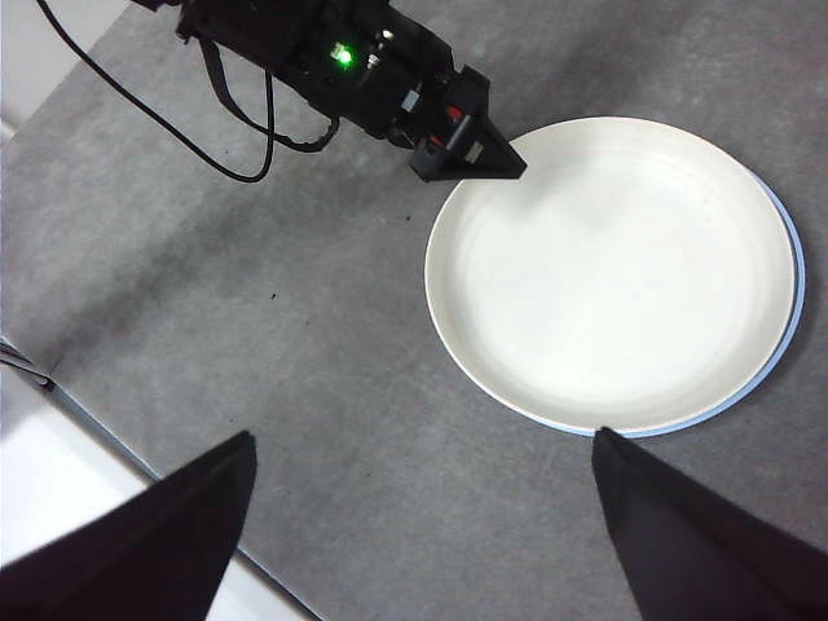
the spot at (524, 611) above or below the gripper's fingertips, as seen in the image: below
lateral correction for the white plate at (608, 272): right
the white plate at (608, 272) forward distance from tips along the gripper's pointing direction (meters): 0.245
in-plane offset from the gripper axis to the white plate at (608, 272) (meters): right 0.115 / down 0.039
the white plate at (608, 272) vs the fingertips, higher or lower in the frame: higher
